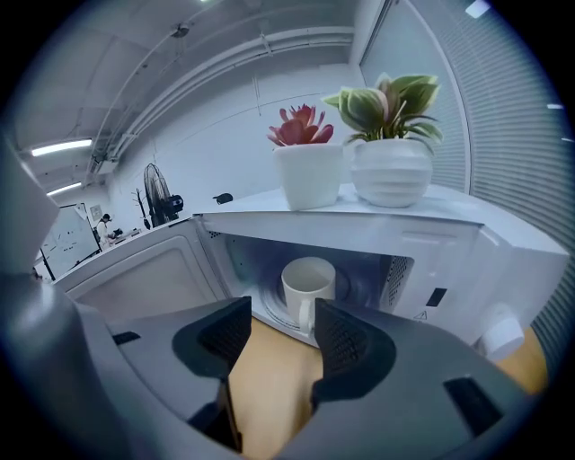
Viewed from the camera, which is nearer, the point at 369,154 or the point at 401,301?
the point at 369,154

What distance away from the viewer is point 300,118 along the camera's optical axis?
78mm

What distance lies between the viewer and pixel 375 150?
0.065 metres

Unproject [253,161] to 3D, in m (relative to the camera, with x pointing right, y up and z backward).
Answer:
(-0.427, 0.974, -1.741)

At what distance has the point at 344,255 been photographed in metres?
0.361

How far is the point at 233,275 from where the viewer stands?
278 millimetres

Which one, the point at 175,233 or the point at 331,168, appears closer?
the point at 331,168

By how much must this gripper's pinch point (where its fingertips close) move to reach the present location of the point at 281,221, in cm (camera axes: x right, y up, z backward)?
(0.4, 6.2, -1.4)

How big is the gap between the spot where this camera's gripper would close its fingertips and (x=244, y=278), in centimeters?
23.1

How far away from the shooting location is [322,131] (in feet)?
0.265

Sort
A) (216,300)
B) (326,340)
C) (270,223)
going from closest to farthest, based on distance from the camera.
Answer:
(326,340) → (270,223) → (216,300)

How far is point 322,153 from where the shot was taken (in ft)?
0.265

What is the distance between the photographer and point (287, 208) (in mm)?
117

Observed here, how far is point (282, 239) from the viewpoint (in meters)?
0.130

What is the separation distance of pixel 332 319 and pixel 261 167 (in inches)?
76.56

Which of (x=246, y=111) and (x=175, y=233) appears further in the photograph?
(x=246, y=111)

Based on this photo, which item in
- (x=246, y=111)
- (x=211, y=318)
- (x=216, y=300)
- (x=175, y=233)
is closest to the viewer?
(x=211, y=318)

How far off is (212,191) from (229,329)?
238.6 centimetres

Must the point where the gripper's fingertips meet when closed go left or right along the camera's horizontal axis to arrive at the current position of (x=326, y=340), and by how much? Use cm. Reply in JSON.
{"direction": "right", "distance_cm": 3.7}

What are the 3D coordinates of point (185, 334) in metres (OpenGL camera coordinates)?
(-0.039, -0.041, -0.038)

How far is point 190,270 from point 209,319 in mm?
206

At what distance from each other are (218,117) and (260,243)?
2347 millimetres

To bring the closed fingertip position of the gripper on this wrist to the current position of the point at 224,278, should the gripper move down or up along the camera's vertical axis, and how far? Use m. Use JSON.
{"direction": "down", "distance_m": 0.044}

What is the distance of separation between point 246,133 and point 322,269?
209.9 cm

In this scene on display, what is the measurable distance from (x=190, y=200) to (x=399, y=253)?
282.9cm

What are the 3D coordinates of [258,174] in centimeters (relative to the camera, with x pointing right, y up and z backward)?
(-36.6, 78.8, -179.2)

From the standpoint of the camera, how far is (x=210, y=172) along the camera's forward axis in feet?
6.286
